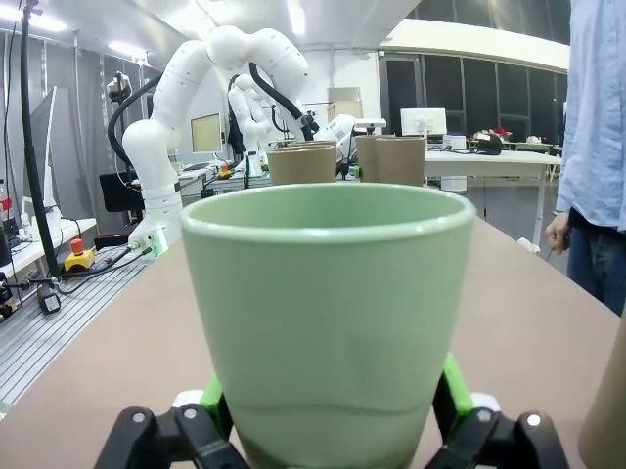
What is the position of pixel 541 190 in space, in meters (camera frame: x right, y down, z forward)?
(1.538, -0.380, 1.992)

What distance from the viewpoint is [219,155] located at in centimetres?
343.9

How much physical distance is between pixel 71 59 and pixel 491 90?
22.372 feet

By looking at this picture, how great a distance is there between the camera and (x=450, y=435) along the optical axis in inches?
3.44

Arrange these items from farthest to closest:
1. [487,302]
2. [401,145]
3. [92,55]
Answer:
[92,55] > [401,145] > [487,302]

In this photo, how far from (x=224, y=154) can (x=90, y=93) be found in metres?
2.559

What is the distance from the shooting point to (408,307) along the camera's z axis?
0.212 ft

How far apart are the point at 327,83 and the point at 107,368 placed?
6029 mm

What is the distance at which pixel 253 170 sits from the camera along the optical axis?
8.501ft

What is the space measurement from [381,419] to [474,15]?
7.182 meters

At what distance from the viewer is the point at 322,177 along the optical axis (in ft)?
1.366

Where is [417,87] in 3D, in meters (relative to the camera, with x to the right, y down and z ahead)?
(1.829, -2.799, 5.539)

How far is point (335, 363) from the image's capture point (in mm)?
67

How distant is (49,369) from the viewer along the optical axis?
0.268 meters

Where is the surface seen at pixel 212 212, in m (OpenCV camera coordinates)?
(-0.030, -0.010, 0.101)

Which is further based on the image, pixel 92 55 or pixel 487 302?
pixel 92 55

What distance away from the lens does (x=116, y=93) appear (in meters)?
2.219

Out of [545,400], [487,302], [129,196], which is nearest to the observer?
[545,400]

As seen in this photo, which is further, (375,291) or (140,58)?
(140,58)

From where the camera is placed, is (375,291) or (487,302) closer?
(375,291)

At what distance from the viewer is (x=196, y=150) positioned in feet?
11.301

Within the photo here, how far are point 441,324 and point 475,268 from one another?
406 millimetres

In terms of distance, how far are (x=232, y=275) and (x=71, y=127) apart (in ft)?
16.171
